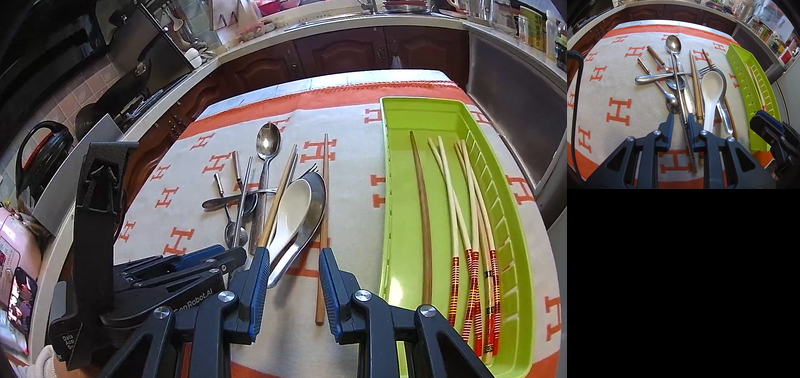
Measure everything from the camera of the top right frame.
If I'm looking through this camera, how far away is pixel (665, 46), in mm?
Maybe 211 millimeters.

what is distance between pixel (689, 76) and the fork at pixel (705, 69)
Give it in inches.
Just about 1.7 inches.

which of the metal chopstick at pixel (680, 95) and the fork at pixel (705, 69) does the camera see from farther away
The fork is the more distant one.

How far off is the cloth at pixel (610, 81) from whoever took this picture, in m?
0.136 meters, roughly.

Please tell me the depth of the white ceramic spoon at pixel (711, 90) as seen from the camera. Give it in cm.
The depth is 15.4 centimeters.

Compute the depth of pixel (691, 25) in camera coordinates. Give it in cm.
That's 35.5 centimeters.

